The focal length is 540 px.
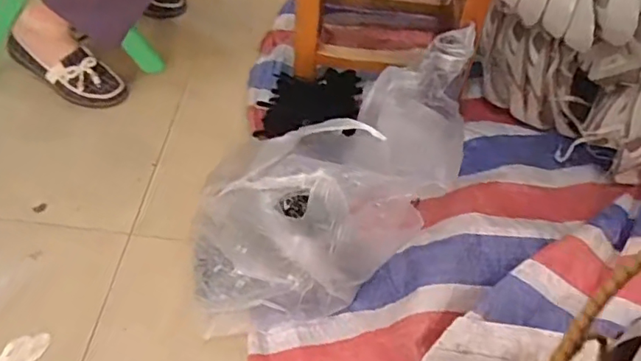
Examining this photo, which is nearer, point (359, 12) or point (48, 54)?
point (48, 54)

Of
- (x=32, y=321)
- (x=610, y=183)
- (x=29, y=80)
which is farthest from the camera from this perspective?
(x=29, y=80)

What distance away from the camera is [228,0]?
49.01 inches

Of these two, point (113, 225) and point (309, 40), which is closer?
point (113, 225)

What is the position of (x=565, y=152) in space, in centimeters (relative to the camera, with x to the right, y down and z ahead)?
(44.4, -5.0, 98.3)

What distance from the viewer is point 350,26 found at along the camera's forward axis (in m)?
1.215

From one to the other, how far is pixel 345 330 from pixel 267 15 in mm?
745

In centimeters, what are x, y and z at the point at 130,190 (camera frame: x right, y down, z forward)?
(-31.1, 1.6, 88.9)

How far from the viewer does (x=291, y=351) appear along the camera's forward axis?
733mm

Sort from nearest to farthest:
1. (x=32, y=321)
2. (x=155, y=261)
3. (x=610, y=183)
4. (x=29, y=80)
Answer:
(x=32, y=321) → (x=155, y=261) → (x=610, y=183) → (x=29, y=80)

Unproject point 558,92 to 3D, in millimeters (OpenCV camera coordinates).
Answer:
(414, -153, 943)

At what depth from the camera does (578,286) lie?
808 millimetres

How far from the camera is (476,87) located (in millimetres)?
1072

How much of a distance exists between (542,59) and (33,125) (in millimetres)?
937

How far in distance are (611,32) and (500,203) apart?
303mm

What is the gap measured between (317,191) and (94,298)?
1.235ft

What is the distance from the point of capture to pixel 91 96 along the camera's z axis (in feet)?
3.251

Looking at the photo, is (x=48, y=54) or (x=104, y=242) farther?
(x=48, y=54)

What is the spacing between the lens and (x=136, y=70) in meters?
1.069

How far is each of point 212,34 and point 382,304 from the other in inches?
28.16

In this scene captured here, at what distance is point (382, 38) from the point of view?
48.16 inches

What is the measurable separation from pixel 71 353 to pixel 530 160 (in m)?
0.806

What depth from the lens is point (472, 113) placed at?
1031 mm
